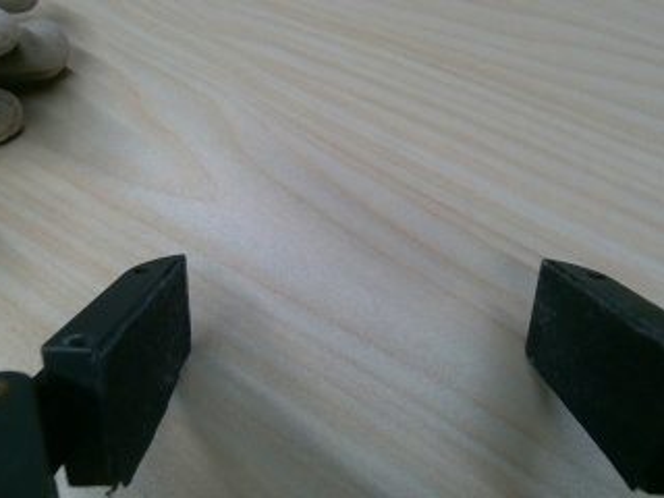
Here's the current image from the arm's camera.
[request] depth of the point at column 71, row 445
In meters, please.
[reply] Approximately 0.060 m
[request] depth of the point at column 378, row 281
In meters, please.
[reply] Approximately 0.114 m
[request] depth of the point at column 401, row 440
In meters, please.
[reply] Approximately 0.096 m
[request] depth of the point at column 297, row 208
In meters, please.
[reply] Approximately 0.123 m
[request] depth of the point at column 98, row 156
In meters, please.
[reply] Approximately 0.130 m
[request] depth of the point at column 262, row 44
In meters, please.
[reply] Approximately 0.155 m
